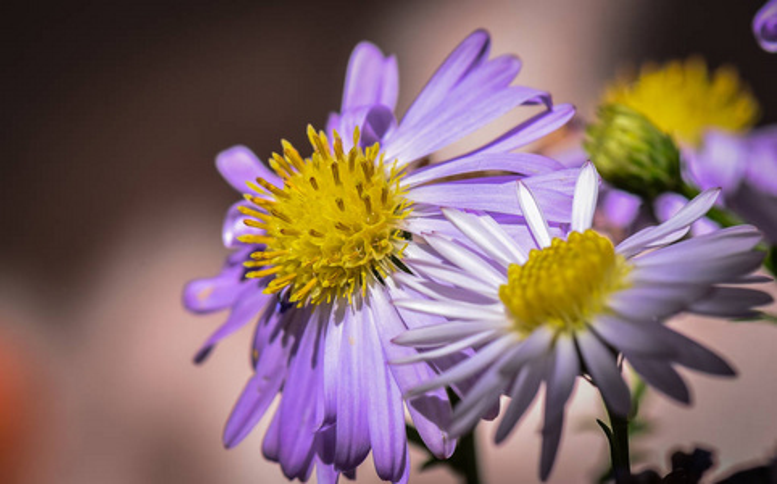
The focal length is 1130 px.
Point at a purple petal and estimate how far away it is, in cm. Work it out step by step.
Location: (413, 376)
Edge pixels: (374, 289), (447, 457)
Span in pixels = √((447 - 374)² + (457 - 289)²) = 183 px
Physical span ≈ 1.1 cm
Depth = focal length · physical span / span in pixels = 1130 · 1.1 / 183 = 6.8 cm
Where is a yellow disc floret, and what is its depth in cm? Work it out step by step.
Location: (328, 221)
Edge pixels: (273, 291), (379, 147)
Span in pixels = √((379 - 273)² + (291 - 147)²) = 179 px
Physical span ≈ 1.2 cm
Depth = focal length · physical span / span in pixels = 1130 · 1.2 / 179 = 7.6 cm
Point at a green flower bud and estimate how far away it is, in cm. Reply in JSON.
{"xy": [632, 152], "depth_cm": 8.4}
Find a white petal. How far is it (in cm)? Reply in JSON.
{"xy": [453, 308], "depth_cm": 6.2}
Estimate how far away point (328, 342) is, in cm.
7.2
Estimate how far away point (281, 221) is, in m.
0.076
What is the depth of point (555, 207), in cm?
6.6
